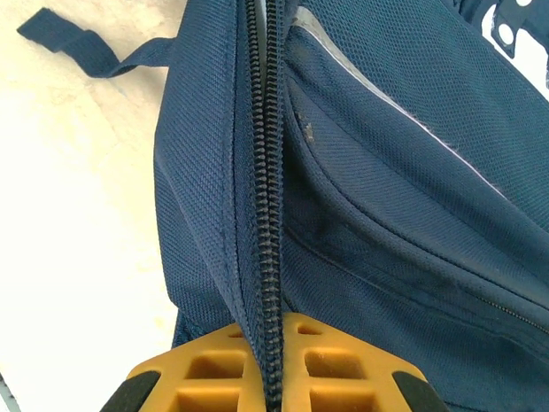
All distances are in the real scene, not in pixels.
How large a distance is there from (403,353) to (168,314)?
0.511ft

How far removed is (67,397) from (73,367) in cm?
1.9

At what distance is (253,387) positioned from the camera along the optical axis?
2.32 inches

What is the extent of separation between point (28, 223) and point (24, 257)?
0.86 inches

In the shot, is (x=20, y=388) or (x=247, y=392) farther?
(x=20, y=388)

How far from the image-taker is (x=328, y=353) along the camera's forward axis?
0.072 meters

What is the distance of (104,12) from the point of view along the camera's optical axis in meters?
0.247

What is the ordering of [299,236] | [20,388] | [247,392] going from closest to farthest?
[247,392], [299,236], [20,388]

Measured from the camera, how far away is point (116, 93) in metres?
0.245

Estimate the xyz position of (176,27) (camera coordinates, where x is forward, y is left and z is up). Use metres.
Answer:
(0.258, 0.073, 0.134)

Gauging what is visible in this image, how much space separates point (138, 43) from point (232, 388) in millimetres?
260

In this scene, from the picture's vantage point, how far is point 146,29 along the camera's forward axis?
253 mm

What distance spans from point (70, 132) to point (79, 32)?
2.76 inches

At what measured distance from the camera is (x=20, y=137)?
0.228 meters

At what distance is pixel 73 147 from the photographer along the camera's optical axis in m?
0.236

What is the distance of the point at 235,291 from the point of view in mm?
69

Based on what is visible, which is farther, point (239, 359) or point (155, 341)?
point (155, 341)

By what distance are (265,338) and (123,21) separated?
267 mm

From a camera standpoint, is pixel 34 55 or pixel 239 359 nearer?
pixel 239 359

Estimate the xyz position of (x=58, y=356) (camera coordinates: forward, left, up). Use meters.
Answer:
(0.225, 0.141, -0.098)

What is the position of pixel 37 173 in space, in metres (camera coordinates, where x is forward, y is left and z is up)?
(0.230, 0.158, 0.022)

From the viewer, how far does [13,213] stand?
0.225 metres

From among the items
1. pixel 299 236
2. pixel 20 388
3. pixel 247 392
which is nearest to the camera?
pixel 247 392
